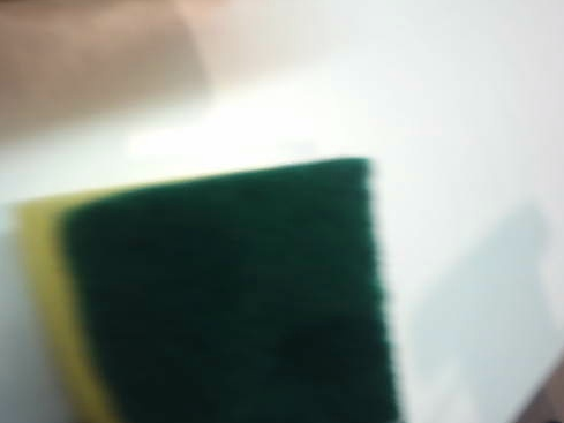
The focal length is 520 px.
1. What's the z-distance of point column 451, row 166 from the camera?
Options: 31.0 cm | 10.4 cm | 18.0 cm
18.0 cm
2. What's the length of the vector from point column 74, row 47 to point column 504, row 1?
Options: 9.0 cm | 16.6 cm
16.6 cm
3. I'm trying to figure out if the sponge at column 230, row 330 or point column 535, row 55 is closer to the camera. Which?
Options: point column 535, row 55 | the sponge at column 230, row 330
the sponge at column 230, row 330
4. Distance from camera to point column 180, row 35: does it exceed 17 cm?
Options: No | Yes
No
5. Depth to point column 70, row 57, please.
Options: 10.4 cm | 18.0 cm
10.4 cm
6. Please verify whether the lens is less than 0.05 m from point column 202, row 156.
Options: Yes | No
No
